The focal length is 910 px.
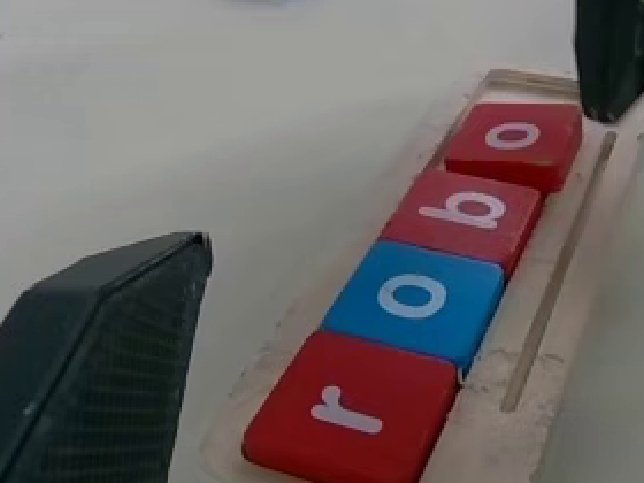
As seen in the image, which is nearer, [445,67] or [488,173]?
[488,173]

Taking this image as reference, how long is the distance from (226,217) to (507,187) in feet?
0.261

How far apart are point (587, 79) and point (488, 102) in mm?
47

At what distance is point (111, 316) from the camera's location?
0.077m

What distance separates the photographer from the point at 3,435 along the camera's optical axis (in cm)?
6.5

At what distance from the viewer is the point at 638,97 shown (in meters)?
0.217

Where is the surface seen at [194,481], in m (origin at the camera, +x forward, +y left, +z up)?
(0.185, 0.025, -0.047)

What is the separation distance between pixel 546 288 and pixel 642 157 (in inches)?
3.25

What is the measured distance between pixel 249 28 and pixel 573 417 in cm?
21.5

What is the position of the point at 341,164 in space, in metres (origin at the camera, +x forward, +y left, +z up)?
(0.271, -0.006, 0.023)

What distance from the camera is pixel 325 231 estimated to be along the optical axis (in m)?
0.249

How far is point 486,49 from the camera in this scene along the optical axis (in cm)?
32.1

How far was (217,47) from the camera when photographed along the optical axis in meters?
0.340

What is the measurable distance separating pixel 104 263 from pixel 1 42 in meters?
0.297

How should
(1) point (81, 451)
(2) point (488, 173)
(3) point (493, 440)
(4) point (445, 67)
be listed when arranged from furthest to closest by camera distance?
(4) point (445, 67), (2) point (488, 173), (3) point (493, 440), (1) point (81, 451)

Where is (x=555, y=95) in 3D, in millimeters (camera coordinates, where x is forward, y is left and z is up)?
(270, -71, 45)

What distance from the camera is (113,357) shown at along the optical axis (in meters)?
0.077

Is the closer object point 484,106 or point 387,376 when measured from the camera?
point 387,376

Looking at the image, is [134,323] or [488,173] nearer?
[134,323]

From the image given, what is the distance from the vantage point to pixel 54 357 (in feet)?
0.233

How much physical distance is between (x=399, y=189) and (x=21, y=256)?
0.100 m

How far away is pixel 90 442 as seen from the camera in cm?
7.4

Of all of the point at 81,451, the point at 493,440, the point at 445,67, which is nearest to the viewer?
the point at 81,451
